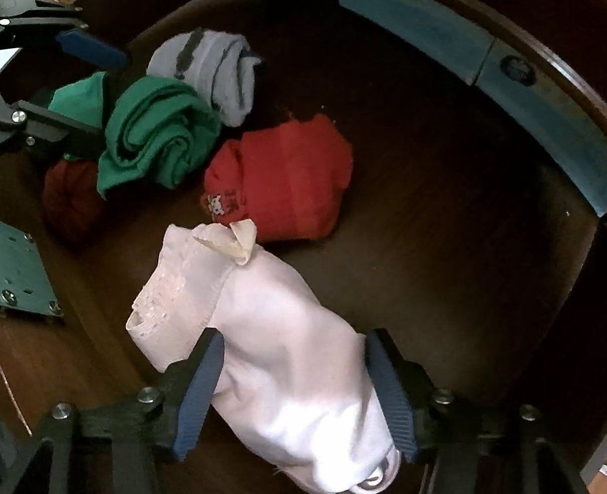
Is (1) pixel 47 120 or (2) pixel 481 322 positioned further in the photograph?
(2) pixel 481 322

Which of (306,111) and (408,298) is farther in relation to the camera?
(306,111)

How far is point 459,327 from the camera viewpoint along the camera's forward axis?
109 mm

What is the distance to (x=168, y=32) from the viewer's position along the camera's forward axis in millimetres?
177

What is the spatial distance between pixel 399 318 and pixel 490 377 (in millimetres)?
49

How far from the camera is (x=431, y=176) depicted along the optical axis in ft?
0.417

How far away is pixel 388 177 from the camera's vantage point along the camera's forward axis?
0.128m

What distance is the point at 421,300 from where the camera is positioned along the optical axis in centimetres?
11.4

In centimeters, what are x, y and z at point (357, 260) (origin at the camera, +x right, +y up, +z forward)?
(2.1, -0.5, 12.0)

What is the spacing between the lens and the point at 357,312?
0.114 m

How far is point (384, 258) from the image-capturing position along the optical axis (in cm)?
11.9

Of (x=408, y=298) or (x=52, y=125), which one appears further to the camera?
(x=408, y=298)

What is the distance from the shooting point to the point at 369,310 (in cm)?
11.4

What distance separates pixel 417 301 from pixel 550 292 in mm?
71

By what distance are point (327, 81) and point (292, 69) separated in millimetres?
22

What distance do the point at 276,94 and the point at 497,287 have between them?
0.456 feet

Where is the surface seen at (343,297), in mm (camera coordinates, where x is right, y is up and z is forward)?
(15, -19, 116)
